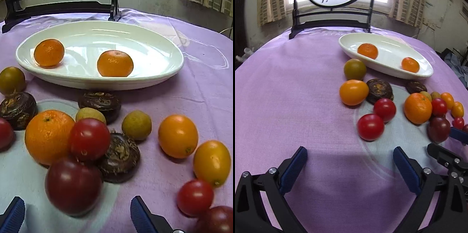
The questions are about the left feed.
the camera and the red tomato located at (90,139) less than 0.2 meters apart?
Yep
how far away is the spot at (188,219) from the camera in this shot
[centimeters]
11.5 centimeters
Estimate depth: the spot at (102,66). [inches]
8.1 inches
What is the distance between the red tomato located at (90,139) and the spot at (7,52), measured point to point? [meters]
0.321 meters
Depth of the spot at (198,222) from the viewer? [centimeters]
9.7 centimeters
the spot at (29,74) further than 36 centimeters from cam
Nope
